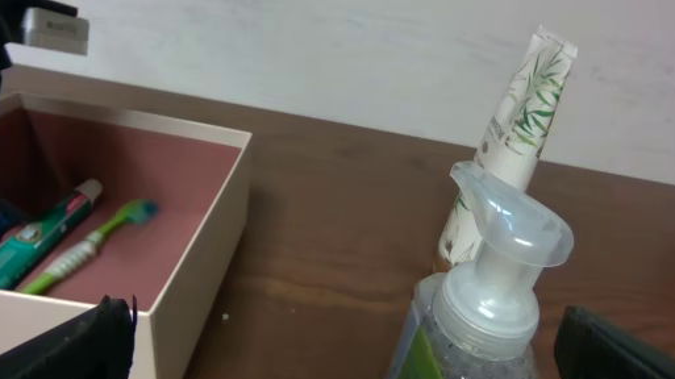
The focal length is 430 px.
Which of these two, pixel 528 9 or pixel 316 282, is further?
pixel 528 9

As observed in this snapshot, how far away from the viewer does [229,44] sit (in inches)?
22.39

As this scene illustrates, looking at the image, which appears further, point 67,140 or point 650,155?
point 650,155

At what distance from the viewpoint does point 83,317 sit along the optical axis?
0.267 ft

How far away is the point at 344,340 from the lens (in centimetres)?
29.8

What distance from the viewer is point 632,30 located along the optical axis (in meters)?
0.524

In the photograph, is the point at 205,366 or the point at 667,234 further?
the point at 667,234

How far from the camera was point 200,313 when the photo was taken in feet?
0.885

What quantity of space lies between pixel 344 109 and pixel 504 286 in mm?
474

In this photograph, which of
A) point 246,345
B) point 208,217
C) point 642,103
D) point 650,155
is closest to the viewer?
point 208,217

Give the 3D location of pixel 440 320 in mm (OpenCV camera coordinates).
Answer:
(41, 52, 171)

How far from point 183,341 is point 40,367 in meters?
0.182

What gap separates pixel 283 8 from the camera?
53.9 cm

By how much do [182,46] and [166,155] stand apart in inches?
11.15

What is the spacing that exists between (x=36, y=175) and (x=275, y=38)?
32.3 cm

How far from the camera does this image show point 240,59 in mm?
579

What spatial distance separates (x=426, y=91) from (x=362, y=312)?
36.2cm

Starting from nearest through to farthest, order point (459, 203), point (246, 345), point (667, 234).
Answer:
point (246, 345) < point (459, 203) < point (667, 234)

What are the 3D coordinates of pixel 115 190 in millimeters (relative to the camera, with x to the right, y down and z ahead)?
(-197, 0, 379)

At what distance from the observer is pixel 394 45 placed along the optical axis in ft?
1.819

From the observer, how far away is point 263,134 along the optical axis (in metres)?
0.544

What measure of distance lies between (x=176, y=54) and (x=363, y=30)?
0.256 m

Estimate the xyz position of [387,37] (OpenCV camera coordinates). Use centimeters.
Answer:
(6.5, -19.7, 54.9)
